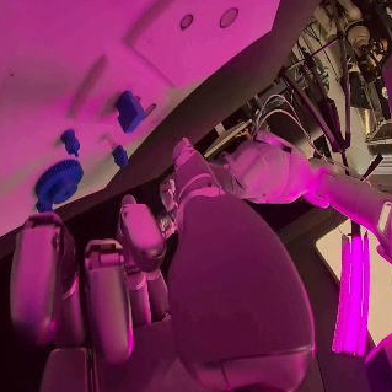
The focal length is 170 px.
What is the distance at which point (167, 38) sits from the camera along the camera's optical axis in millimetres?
111

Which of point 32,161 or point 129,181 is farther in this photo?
point 129,181

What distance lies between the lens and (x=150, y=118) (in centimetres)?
22.8

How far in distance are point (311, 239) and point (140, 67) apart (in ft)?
9.66

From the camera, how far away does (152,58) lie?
121 mm

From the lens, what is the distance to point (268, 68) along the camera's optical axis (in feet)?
1.23

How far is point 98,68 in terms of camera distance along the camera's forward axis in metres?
0.10

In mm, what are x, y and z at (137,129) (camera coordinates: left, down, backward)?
(84, -79, -227)

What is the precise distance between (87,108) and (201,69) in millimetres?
143

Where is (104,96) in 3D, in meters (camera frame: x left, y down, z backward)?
(0.073, -0.069, -0.116)

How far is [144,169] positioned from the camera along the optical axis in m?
0.48

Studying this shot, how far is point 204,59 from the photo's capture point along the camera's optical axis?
17.6 cm

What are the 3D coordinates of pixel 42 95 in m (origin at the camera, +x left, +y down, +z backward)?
(0.098, -0.058, -0.073)

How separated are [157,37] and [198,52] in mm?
64

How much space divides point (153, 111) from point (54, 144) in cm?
13.2

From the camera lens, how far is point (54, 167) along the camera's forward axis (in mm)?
136

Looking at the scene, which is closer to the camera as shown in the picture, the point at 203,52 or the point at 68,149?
the point at 68,149

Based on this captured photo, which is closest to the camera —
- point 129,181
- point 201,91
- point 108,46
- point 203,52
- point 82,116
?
point 108,46

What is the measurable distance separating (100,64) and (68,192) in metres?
0.13

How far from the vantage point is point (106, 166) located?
25.7 centimetres

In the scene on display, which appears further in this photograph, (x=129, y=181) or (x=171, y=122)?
(x=129, y=181)

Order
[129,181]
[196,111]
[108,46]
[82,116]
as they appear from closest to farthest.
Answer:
1. [108,46]
2. [82,116]
3. [196,111]
4. [129,181]
